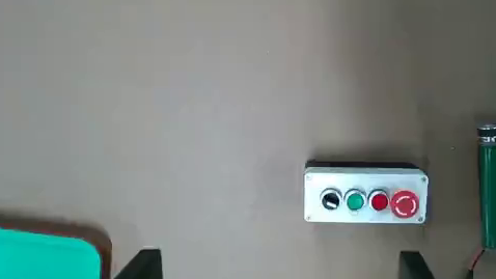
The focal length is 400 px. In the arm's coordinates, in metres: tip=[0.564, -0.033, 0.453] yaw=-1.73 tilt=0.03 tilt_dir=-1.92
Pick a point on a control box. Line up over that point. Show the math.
Control box: pixel (365, 196)
Spot straight below the gripper: (295, 120)
Offset right in the image ≈ 0.095 m
Offset up in the image ≈ -0.096 m
Image right, in the arm's axes = (cos(yaw), sin(yaw)) = (cos(-1.73), sin(-1.73)) = (-0.159, -0.987)
Image up, in the arm's axes = (-sin(yaw), cos(yaw)) = (0.987, -0.159)
Move = offset right × image right + offset up × image up = 0.095 × (-0.159, -0.987) + (-0.096) × (0.987, -0.159) = (-0.110, -0.079) m
Goal = tip + move = (0.564, -0.033) + (-0.110, -0.079) = (0.454, -0.112) m
Distance to move = √((-0.110)² + (-0.079)²) = 0.135 m
Lined up before the move (within 0.02 m)? 0.135 ≥ 0.02, so no
